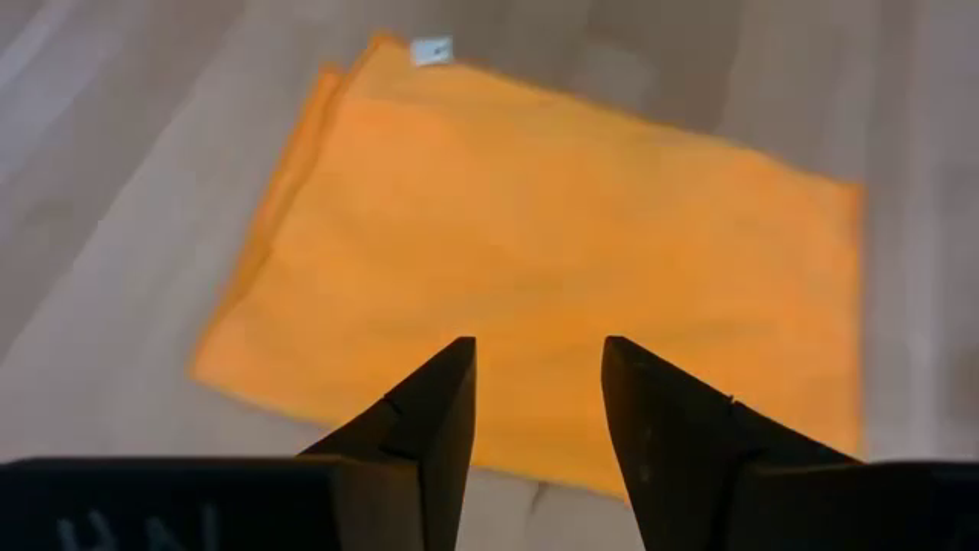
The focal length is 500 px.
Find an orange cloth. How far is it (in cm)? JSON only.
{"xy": [487, 211], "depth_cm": 25.7}
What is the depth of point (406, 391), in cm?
7.9
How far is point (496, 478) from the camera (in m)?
0.217
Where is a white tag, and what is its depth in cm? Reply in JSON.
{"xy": [430, 48], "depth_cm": 28.5}
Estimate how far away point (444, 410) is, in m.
0.073
